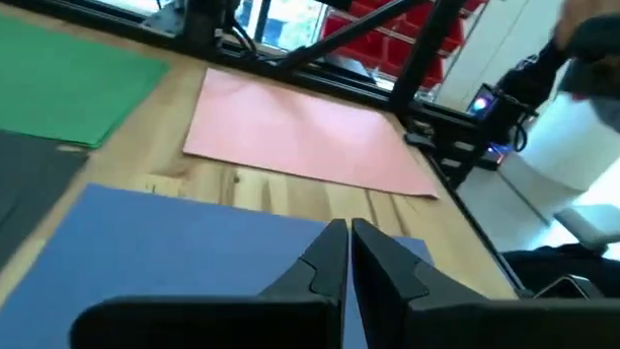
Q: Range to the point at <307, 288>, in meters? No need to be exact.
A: 0.06m.
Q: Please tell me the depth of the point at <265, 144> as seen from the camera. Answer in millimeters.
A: 380mm.
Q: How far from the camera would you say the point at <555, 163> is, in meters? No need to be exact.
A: 2.34m.
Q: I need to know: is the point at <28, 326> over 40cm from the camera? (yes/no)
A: No.
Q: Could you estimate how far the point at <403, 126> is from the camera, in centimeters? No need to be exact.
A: 60cm.
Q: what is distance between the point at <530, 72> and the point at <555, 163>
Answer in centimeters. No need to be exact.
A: 223cm.
